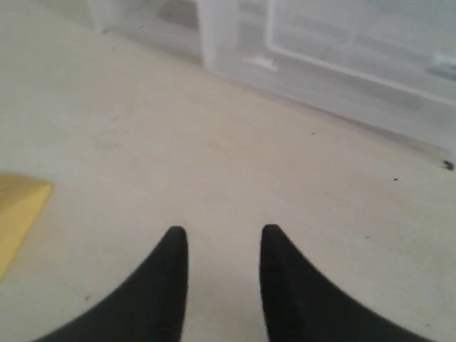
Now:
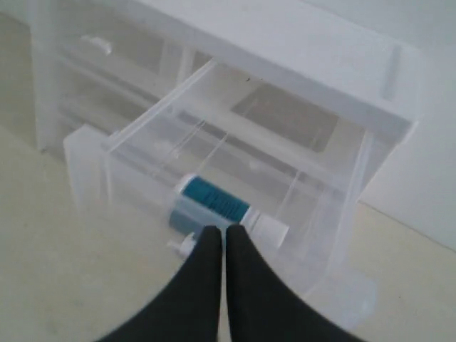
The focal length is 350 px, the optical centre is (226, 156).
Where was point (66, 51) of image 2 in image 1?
out of view
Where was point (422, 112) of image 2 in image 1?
out of view
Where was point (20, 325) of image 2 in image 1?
[147, 222]
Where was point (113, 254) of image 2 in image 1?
[229, 133]
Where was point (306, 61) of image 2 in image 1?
out of view
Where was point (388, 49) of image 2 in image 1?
out of view
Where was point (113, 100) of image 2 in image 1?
out of view
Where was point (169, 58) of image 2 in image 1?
out of view
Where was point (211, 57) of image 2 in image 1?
out of view
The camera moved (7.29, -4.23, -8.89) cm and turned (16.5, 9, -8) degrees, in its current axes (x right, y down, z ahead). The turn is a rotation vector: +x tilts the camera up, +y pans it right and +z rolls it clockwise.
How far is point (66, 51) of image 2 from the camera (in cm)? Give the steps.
Match in image 1: out of view, so can't triangulate
Depth ≈ 36.2 cm
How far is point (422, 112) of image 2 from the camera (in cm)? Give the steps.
Match in image 1: out of view, so can't triangulate
Depth ≈ 46.6 cm
